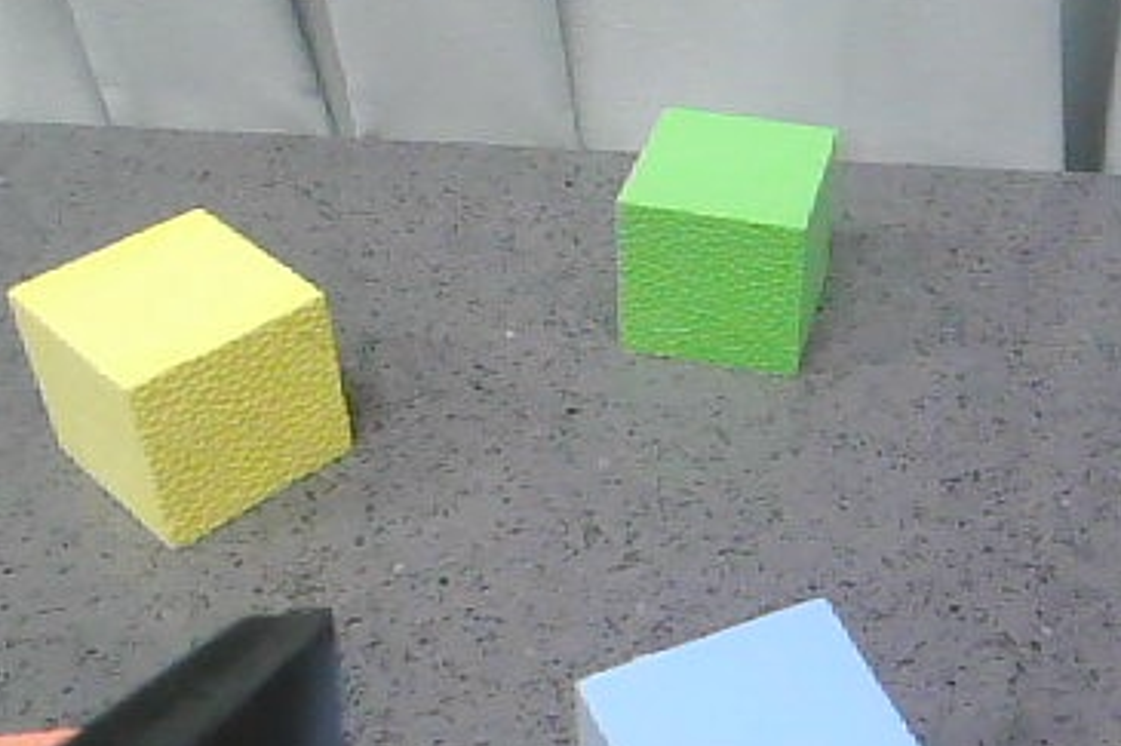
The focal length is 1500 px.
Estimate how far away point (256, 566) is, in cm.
42.1
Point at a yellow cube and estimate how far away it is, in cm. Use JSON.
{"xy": [185, 360], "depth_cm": 39.6}
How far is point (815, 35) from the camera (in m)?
0.578
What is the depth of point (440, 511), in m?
0.442
